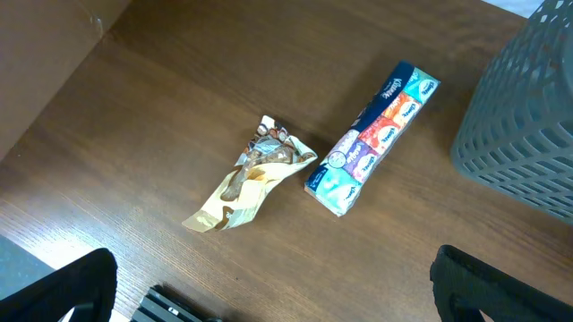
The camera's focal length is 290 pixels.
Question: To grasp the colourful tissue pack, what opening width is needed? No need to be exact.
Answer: Maybe 7 cm.

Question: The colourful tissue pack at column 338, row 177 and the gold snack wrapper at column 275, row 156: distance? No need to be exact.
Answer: Roughly 10 cm in a straight line.

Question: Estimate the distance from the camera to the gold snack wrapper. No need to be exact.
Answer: Roughly 44 cm from the viewpoint.

